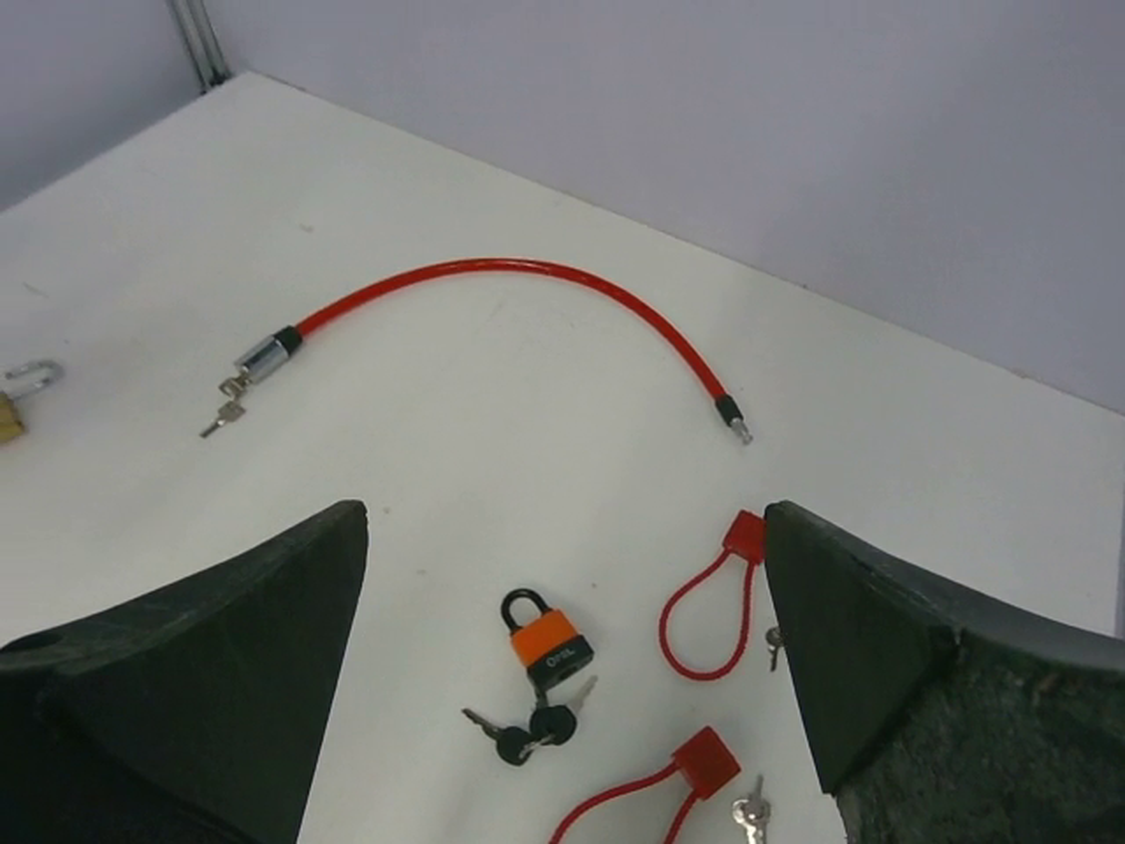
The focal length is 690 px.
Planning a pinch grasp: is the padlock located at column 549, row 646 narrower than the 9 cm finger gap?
yes

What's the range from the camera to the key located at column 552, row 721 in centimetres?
Depth: 45.1 cm.

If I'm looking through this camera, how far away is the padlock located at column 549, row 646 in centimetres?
46.7 cm from the camera.

